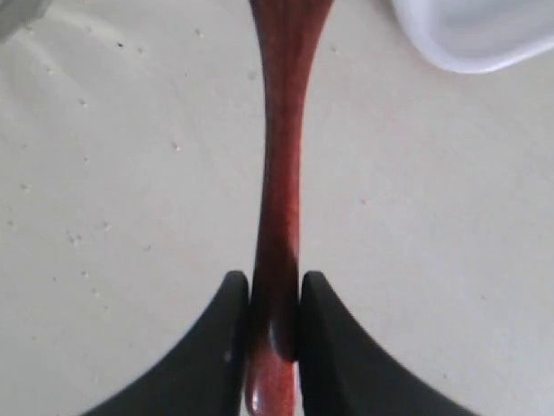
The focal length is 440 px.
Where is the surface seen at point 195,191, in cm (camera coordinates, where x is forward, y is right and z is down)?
(19.8, -3.6, -0.7)

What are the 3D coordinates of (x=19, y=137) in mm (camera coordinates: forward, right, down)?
(191, -111, -30)

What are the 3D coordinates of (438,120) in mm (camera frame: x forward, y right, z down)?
(189, 69, -37)

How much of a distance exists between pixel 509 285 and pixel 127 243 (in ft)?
0.583

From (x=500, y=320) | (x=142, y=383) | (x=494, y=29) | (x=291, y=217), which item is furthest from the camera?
(x=500, y=320)

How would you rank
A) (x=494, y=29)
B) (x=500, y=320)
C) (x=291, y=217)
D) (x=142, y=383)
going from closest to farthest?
1. (x=142, y=383)
2. (x=291, y=217)
3. (x=494, y=29)
4. (x=500, y=320)

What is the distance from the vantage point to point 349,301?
213 millimetres

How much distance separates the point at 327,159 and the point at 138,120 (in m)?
0.083

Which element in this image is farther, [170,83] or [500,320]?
[500,320]

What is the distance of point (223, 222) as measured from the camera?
0.202 metres

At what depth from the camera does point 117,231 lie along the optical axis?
0.203 metres

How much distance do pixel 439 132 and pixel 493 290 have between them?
3.16 inches

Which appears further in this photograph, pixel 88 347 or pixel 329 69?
pixel 88 347

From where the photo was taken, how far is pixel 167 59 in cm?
18.2

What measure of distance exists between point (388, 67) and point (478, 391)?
0.538 ft

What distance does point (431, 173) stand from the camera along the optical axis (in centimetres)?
19.6

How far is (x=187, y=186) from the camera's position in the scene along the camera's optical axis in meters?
0.197

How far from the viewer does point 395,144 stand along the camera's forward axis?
192mm

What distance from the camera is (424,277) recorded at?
0.210 metres

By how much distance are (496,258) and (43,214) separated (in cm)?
20.6

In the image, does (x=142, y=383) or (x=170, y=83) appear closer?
(x=142, y=383)

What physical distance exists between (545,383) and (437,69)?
0.538 ft

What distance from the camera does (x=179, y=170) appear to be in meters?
0.195
